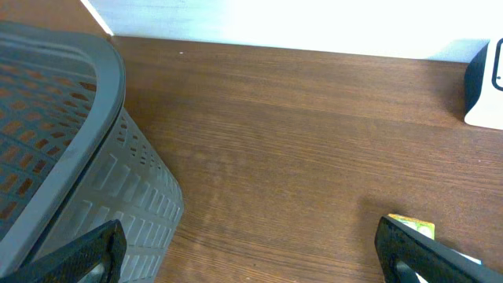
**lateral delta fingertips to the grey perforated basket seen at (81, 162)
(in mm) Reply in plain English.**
98 mm to the left, roughly.

